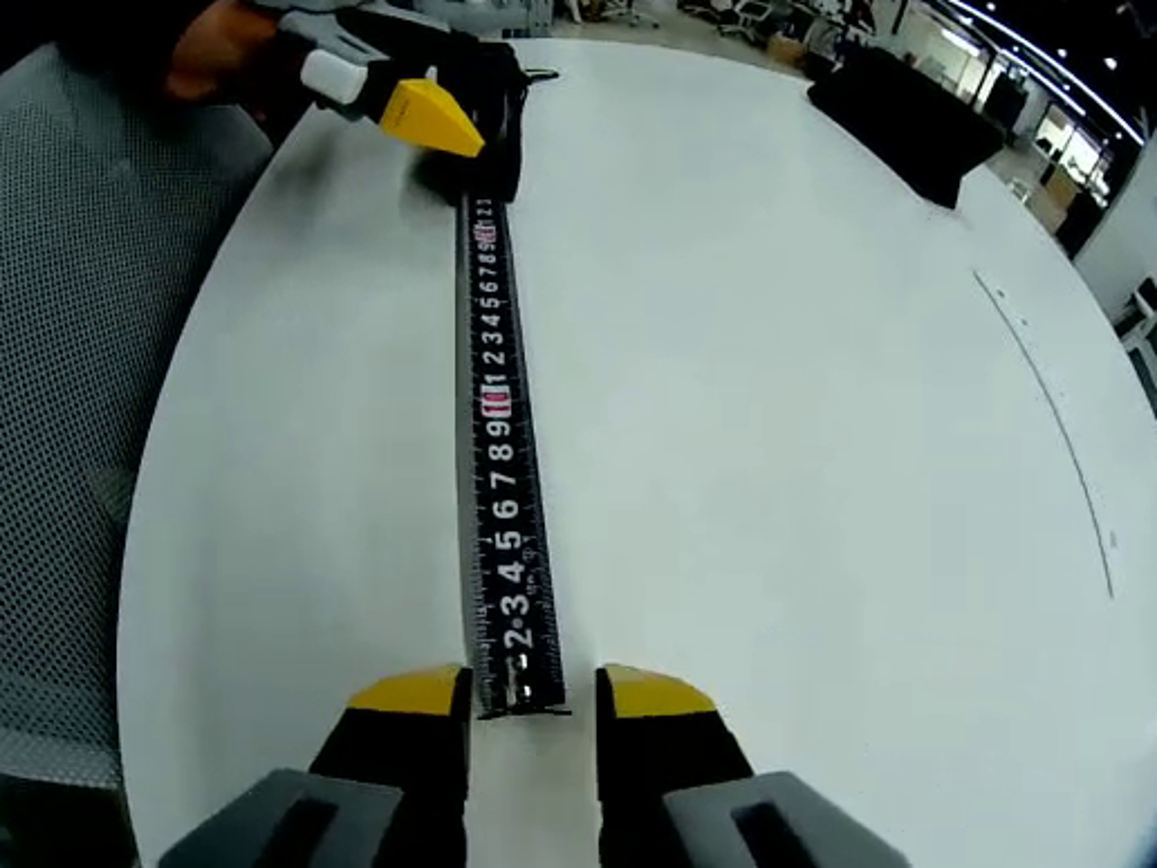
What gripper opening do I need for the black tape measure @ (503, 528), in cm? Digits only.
2.4
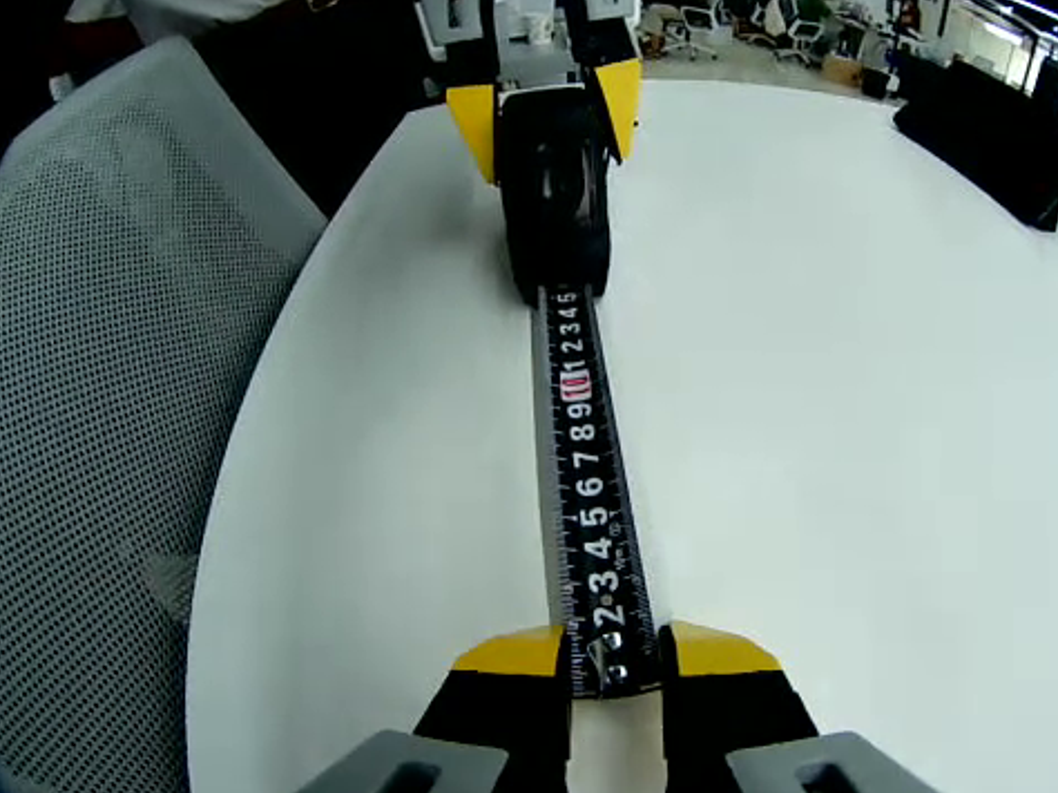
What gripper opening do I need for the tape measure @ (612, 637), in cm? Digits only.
2.4
